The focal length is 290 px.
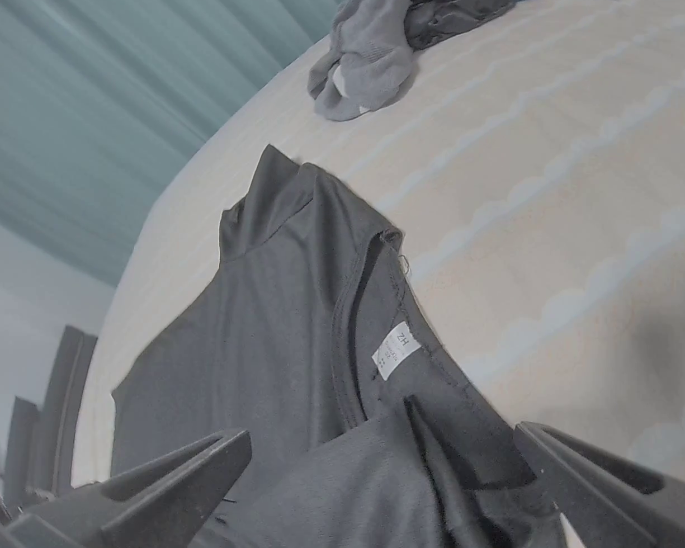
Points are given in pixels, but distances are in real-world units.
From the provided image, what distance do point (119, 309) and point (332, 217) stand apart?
38.38 inches

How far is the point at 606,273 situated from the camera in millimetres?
108

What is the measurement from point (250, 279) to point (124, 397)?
400 mm

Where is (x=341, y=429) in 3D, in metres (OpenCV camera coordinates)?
(-0.002, 0.093, 0.161)

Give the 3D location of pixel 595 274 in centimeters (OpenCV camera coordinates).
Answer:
(12.6, -0.1, 11.2)

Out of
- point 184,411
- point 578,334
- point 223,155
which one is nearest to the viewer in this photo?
point 578,334

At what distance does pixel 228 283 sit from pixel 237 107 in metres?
1.465

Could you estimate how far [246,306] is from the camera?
288 mm

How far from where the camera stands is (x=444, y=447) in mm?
120

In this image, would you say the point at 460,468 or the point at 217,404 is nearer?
the point at 460,468

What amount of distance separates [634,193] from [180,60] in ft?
5.895

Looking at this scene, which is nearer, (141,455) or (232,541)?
(232,541)

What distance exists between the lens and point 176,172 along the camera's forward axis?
1635 millimetres

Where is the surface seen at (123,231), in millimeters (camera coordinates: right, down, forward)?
(-1628, -325, 1878)

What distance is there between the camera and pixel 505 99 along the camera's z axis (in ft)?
0.681

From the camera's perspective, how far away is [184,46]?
1142 mm

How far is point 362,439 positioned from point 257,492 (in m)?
0.103

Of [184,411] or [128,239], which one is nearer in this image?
[184,411]

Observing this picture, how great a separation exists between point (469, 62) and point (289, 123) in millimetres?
357

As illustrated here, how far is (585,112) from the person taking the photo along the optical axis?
0.501 feet

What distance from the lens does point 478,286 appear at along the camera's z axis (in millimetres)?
153

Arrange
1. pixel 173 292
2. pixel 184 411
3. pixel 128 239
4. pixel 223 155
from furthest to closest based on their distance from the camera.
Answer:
pixel 128 239 → pixel 223 155 → pixel 173 292 → pixel 184 411

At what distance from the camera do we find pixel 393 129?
0.943 ft
